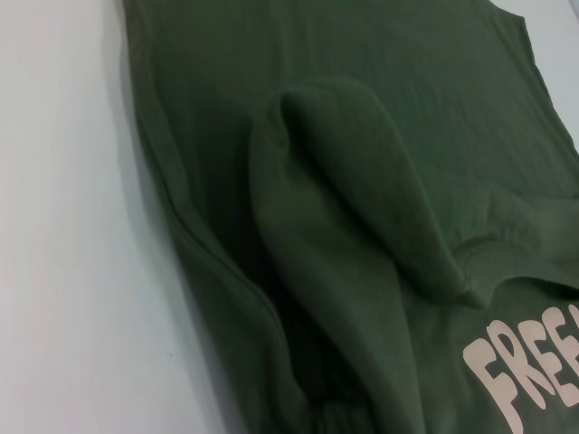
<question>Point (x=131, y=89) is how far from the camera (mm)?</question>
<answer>approx. 214 mm</answer>
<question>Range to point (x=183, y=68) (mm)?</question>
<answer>approx. 237 mm</answer>
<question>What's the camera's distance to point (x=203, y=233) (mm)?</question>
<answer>approx. 202 mm</answer>
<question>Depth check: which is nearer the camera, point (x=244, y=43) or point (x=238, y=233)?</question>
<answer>point (x=238, y=233)</answer>
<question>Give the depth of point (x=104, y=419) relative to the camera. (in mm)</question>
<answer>approx. 156 mm</answer>
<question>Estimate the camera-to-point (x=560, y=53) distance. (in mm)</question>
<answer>approx. 727 mm</answer>
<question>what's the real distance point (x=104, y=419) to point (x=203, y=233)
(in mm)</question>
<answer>approx. 72 mm</answer>
